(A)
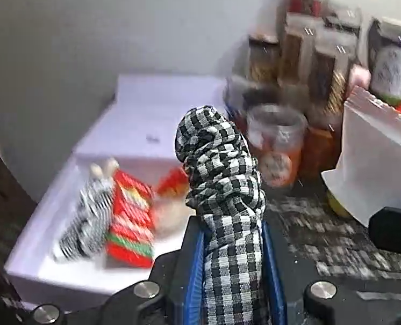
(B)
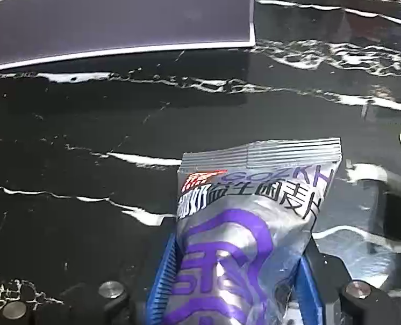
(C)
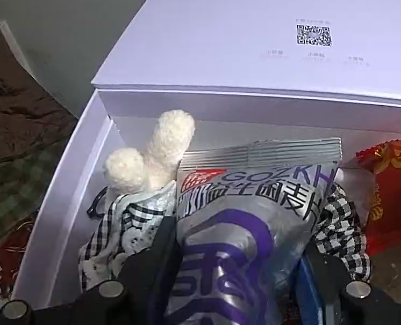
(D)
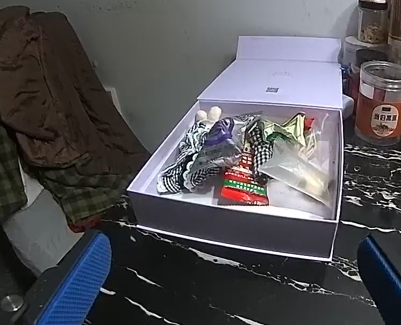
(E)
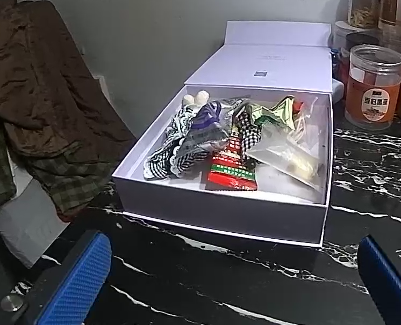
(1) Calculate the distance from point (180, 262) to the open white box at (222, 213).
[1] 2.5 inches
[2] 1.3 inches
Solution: 1
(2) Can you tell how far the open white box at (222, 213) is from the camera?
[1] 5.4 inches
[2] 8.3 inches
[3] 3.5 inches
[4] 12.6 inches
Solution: 4
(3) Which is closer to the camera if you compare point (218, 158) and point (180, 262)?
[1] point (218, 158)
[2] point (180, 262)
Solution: 2
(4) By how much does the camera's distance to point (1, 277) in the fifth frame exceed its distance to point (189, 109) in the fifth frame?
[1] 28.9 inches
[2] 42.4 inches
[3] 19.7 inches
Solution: 3
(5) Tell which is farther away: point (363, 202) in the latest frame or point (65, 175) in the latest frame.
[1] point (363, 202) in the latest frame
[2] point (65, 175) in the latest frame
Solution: 2
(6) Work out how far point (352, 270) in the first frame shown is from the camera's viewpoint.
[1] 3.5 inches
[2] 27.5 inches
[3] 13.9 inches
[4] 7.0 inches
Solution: 3
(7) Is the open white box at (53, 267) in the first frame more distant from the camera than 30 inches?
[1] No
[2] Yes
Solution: 1
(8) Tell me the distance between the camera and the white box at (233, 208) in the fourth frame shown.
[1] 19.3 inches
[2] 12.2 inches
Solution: 2
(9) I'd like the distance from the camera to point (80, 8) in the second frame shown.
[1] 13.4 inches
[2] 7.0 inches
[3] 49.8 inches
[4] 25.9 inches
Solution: 2
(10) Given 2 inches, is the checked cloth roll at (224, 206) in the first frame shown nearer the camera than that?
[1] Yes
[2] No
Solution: 2
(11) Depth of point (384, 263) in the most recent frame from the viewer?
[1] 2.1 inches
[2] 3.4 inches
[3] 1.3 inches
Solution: 2
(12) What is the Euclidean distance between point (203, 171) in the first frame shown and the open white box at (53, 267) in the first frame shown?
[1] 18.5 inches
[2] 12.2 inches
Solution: 2
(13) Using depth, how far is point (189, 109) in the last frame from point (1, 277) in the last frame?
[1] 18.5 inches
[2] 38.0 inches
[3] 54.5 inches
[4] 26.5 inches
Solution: 2
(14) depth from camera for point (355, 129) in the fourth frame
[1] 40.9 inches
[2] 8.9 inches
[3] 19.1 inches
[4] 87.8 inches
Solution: 3
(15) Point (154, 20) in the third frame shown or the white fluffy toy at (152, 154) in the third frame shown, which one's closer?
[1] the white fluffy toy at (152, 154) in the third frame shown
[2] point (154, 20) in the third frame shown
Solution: 1
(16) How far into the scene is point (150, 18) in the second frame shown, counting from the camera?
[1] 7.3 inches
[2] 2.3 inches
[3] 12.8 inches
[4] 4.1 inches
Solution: 1
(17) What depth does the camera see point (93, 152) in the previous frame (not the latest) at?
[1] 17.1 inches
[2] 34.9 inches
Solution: 2
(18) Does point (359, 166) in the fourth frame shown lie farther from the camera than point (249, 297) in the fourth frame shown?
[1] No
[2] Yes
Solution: 2
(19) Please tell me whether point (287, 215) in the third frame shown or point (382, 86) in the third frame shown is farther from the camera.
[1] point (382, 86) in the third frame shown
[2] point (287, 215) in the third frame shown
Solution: 1
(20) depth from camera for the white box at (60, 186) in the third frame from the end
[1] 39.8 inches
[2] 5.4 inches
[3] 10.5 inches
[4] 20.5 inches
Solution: 2
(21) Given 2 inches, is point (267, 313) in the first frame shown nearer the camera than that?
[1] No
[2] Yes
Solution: 1
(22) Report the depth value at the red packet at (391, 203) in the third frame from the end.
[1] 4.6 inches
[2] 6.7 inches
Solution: 1
